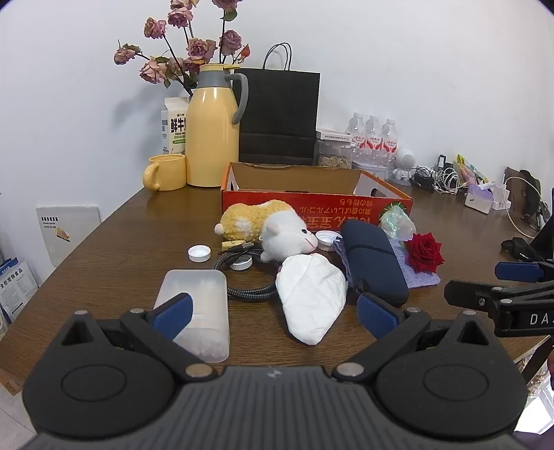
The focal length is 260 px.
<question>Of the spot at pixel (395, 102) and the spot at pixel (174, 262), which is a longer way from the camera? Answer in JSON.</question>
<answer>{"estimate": "spot at pixel (395, 102)"}</answer>
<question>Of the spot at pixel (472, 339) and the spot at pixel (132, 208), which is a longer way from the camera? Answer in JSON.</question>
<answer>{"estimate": "spot at pixel (132, 208)"}</answer>
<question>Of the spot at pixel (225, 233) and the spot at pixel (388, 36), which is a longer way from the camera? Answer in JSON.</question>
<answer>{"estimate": "spot at pixel (388, 36)"}</answer>
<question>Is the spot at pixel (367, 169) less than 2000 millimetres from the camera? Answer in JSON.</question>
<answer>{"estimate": true}</answer>
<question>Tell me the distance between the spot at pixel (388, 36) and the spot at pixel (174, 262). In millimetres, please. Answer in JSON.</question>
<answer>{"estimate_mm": 985}</answer>
